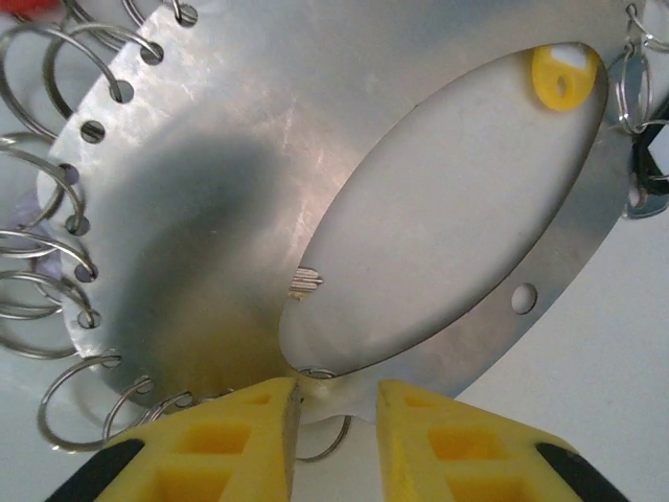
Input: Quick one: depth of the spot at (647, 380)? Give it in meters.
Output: Approximately 0.14 m.
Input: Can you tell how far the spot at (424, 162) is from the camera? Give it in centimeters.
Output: Somewhere near 11 cm.
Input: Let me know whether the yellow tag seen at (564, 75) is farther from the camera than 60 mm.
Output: Yes
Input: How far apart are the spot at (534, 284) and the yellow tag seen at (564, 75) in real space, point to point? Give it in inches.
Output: I get 2 in.
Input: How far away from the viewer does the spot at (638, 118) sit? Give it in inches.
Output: About 5 in from the camera.
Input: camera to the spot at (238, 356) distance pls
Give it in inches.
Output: I'd estimate 4 in.
